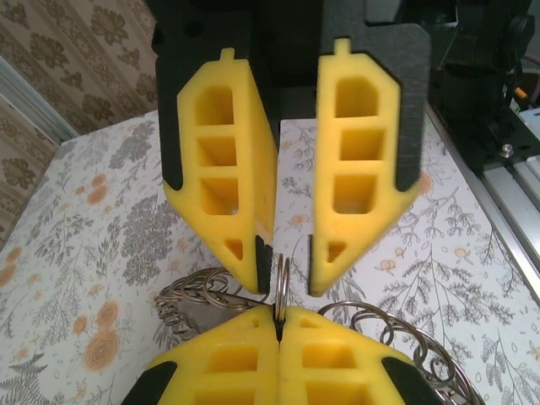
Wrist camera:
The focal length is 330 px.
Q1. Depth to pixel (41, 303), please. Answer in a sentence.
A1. Its depth is about 0.445 m.

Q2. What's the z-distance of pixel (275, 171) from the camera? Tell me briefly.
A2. 0.124 m from the camera.

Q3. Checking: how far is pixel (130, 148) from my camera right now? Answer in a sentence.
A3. The camera is 0.620 m from pixel (130, 148).

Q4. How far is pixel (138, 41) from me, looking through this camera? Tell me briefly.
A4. Maybe 0.630 m.

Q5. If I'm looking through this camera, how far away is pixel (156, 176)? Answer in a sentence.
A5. The depth is 0.538 m.

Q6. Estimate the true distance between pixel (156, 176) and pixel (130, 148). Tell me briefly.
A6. About 0.129 m.

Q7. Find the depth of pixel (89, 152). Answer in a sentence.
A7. It's roughly 0.664 m from the lens.

